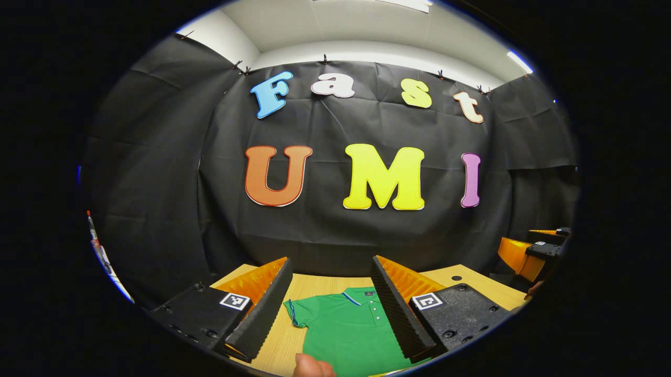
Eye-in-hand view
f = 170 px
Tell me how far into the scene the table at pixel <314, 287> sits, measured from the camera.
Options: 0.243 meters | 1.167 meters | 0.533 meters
0.533 meters
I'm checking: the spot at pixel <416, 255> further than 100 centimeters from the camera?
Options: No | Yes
No
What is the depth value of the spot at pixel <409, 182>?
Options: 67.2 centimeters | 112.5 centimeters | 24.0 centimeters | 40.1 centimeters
67.2 centimeters
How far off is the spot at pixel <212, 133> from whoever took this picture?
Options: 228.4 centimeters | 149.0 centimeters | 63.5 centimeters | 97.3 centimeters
63.5 centimeters
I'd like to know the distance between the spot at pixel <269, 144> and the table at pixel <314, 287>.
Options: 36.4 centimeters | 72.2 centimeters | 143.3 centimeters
72.2 centimeters
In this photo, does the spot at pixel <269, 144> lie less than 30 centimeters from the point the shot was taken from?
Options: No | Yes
No
